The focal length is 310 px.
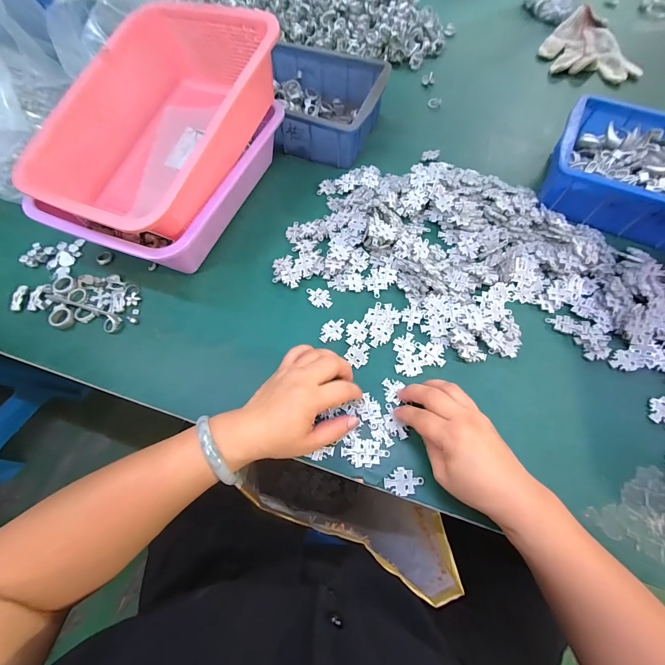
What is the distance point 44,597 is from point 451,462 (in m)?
0.310

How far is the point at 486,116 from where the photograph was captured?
0.553 m

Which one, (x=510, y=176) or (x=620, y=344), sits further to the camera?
(x=510, y=176)

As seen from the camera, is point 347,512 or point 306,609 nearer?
point 306,609

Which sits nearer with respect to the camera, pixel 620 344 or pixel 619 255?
pixel 620 344

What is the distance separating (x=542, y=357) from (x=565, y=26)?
0.708m

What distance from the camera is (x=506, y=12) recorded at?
0.663m

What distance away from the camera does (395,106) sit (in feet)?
1.773

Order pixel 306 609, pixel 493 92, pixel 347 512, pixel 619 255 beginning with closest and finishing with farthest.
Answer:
1. pixel 306 609
2. pixel 619 255
3. pixel 493 92
4. pixel 347 512

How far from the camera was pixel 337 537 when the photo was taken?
391mm

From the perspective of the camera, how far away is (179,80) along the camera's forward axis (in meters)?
0.444

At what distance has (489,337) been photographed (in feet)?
1.161

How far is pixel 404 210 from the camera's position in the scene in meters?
0.432

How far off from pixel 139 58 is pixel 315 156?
0.823ft

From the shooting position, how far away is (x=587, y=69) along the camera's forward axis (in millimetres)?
557

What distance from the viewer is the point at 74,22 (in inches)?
18.48

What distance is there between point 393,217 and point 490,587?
1.780ft

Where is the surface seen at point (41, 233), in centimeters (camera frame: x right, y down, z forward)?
(-40.6, -13.8, 42.8)

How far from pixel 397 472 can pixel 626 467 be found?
0.762 feet

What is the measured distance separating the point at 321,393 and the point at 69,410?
44.93 inches

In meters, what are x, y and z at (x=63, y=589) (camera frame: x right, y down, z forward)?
(-0.191, 0.183, 0.218)

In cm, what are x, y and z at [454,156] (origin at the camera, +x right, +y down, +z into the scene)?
(20.7, -29.8, 51.9)

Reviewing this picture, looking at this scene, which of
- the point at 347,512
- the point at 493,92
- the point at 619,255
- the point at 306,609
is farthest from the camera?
the point at 347,512
